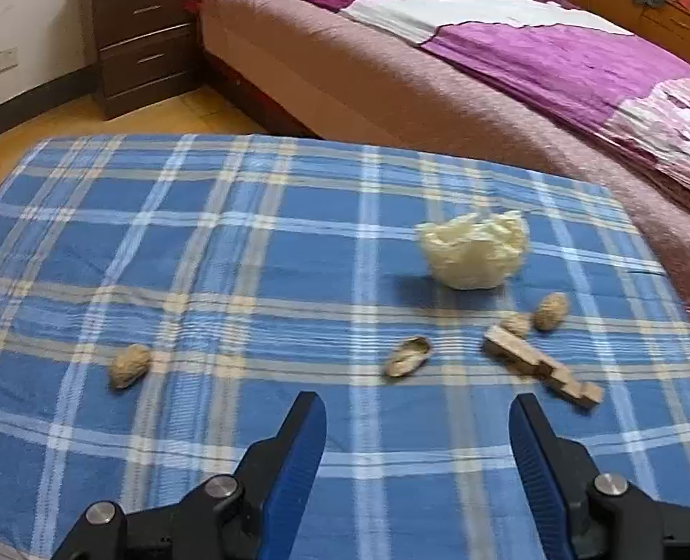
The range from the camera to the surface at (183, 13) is fifty-two inches.
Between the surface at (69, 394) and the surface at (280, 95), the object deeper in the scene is the surface at (280, 95).
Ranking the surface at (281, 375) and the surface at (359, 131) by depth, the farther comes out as the surface at (359, 131).
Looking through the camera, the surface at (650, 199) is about twenty-two inches away.
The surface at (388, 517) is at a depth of seven inches.
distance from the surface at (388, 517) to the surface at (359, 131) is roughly thirty-six inches
